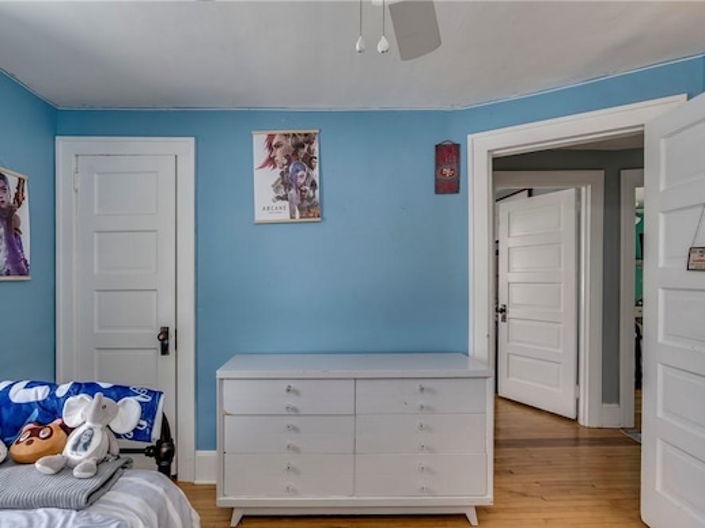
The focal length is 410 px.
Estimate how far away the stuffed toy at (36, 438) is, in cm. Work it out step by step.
Opposite edges: (9, 451), (70, 429)
Physical span ≈ 23.0 cm
Span in the image = √((70 - 9)² + (451 - 429)²) = 65 px
Distance = focal length · physical span / span in the image = 410 · 23.0 / 65 = 145.1 cm
